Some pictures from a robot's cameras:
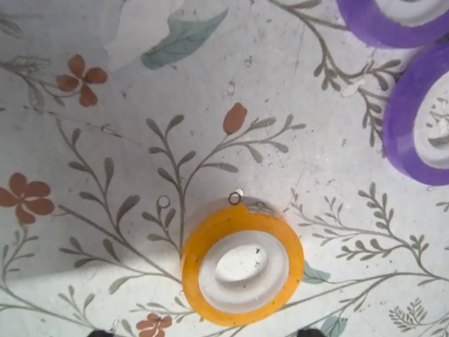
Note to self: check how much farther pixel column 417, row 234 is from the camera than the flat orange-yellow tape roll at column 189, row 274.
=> 22 mm
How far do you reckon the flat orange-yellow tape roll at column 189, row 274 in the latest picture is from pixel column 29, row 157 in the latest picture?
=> 76 mm
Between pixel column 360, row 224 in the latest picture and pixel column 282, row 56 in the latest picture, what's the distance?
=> 82 mm
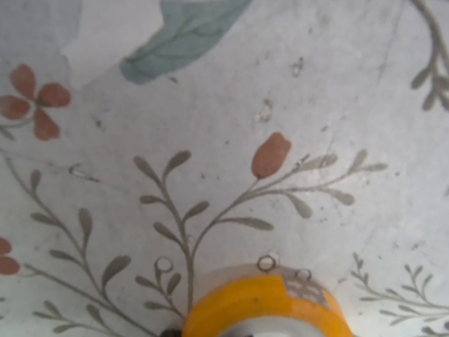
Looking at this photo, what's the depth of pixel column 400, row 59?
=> 65 mm
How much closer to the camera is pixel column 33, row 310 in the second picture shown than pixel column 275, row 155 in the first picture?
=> 32 mm
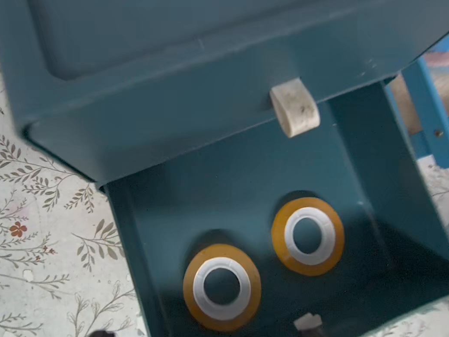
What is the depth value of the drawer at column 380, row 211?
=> 226 mm
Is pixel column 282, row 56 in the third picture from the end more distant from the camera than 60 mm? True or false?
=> True
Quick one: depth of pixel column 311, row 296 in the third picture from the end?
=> 146 mm
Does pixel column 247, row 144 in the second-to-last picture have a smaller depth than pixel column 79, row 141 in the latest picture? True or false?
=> True
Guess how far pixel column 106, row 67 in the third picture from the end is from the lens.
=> 98 mm
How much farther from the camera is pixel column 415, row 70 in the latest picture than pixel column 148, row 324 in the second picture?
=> 167 mm
